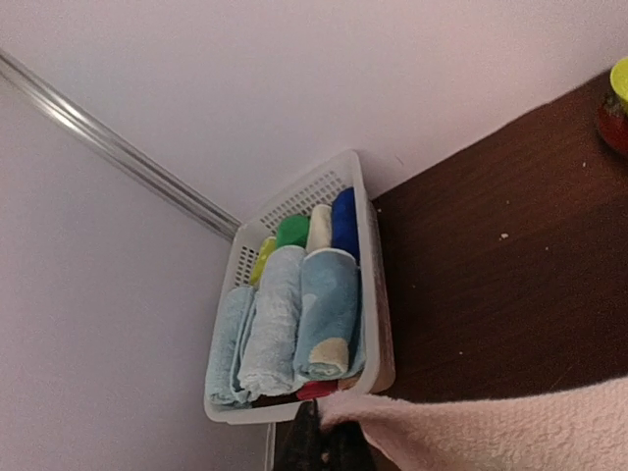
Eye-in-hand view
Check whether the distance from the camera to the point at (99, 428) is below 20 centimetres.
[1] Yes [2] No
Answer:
[2] No
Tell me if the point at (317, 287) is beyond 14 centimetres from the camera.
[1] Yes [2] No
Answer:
[1] Yes
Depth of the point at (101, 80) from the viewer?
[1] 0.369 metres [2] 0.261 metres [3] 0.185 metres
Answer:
[1] 0.369 metres
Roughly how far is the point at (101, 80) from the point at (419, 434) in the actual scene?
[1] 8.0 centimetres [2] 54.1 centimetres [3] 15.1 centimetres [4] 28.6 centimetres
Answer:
[2] 54.1 centimetres
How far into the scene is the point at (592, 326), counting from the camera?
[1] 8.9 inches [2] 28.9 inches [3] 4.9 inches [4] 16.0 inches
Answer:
[1] 8.9 inches
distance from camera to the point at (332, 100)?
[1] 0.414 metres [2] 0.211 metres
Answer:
[1] 0.414 metres
